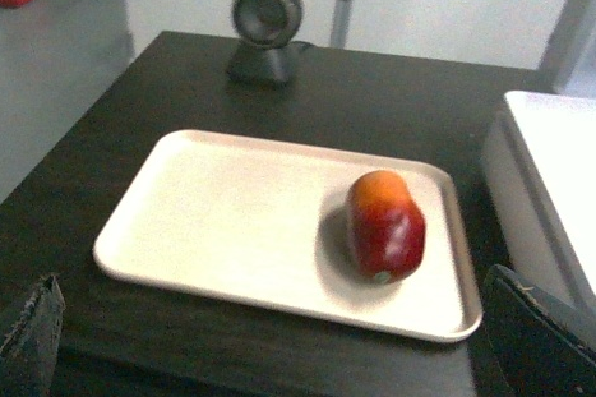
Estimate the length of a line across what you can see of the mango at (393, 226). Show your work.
Real size ≈ 5.9 cm
Edges: (347, 228), (425, 225)
Size in the image = √((425 - 347)² + (228 - 225)²) = 78 px
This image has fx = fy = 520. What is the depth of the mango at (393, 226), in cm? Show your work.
Depth = focal length × real size / size in the image = 520 × 5.9 / 78 = 39.3 cm
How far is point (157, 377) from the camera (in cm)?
35.4
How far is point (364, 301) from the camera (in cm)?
39.1
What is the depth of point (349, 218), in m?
0.414
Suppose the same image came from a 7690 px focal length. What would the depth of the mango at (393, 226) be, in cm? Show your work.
Depth = focal length × real size / size in the image = 7690 × 5.9 / 78 = 581.7 cm
